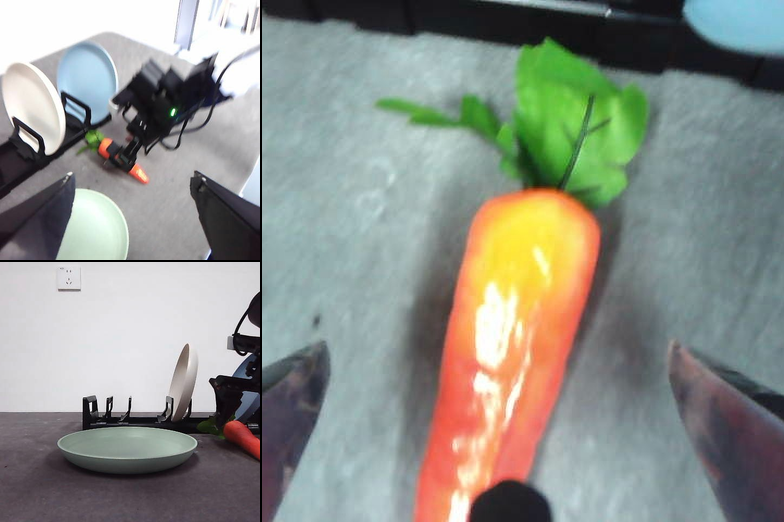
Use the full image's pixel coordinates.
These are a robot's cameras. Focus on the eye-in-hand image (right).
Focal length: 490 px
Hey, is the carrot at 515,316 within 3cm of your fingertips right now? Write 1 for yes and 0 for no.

1

